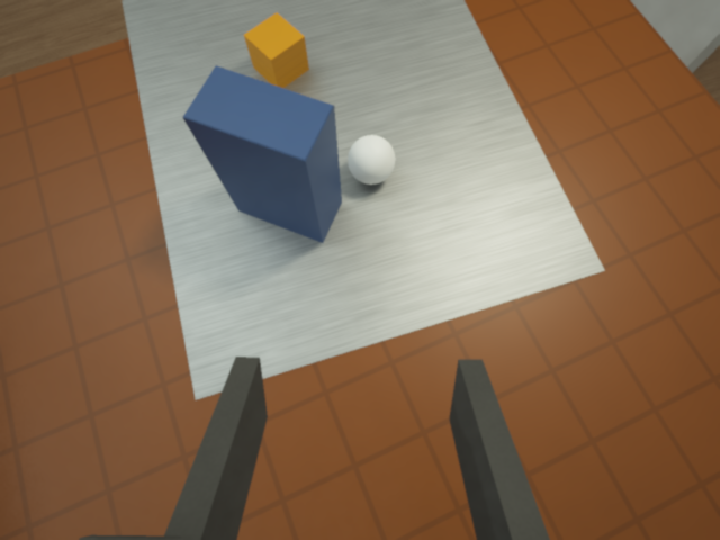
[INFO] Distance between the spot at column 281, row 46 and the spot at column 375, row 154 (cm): 14.6
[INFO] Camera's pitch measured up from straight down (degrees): 18
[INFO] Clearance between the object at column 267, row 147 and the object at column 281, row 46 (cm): 9.5
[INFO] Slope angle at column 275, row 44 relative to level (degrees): 0
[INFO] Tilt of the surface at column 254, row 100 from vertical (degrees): 90
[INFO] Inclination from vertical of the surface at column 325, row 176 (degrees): 0
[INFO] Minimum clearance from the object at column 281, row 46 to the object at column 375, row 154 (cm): 11.1
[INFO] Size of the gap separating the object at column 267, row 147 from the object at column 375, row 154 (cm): 2.0
